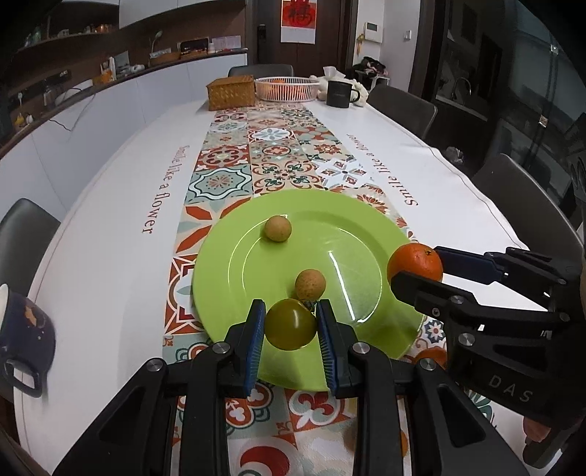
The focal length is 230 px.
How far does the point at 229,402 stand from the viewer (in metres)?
0.136

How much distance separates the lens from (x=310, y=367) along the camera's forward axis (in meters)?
0.145

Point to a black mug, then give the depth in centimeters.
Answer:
(340,94), 63.1 centimeters

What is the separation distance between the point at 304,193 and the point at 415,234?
6.02 inches

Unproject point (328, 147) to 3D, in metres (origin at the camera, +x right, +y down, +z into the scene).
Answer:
(0.076, -0.204, 0.414)

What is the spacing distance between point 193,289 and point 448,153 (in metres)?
2.397

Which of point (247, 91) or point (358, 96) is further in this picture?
point (358, 96)

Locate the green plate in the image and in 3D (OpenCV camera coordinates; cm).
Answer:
[329, 234], at (4.3, -1.6, 24.4)

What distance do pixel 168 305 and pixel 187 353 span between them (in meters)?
0.053

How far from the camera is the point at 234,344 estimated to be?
0.268 ft

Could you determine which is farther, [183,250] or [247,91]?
[247,91]

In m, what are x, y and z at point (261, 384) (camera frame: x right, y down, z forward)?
(-0.022, 0.103, 0.149)

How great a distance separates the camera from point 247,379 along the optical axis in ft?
0.220

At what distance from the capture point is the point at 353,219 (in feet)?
0.817

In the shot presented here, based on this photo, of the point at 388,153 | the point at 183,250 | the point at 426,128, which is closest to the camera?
the point at 183,250

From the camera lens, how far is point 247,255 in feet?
0.721

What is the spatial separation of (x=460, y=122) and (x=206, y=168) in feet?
7.790

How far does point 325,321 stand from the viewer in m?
0.098

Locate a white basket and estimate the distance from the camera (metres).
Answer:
(286, 88), 0.631 metres

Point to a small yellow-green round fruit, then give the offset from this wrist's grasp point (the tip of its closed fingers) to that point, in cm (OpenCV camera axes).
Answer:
(290, 324), offset (0.0, 0.2, -2.6)

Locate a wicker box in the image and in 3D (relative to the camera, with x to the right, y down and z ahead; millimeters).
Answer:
(230, 91), at (-195, -514, 587)

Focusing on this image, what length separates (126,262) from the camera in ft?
0.712
